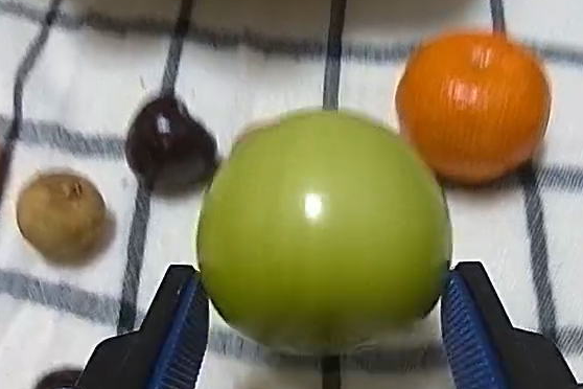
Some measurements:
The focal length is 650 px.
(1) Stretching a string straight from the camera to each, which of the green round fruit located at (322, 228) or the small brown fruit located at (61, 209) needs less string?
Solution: the green round fruit
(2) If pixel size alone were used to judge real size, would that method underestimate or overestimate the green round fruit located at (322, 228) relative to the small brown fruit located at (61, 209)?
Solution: overestimate
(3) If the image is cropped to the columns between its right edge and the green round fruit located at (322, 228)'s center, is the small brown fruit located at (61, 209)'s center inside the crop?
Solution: no
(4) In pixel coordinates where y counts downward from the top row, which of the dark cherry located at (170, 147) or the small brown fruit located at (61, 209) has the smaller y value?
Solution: the dark cherry
